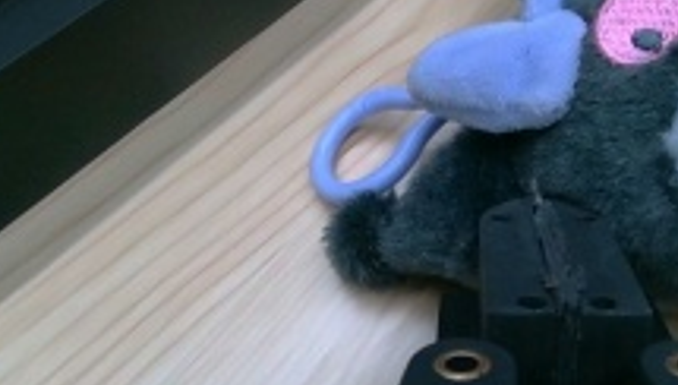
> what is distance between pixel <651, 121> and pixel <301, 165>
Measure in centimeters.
7.4 centimeters
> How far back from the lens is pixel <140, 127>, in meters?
0.162 meters
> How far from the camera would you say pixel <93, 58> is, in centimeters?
14.6 centimeters
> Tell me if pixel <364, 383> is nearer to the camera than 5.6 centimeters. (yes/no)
no
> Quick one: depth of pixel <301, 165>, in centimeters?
14.7 centimeters
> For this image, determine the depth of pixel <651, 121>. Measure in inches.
3.8 inches
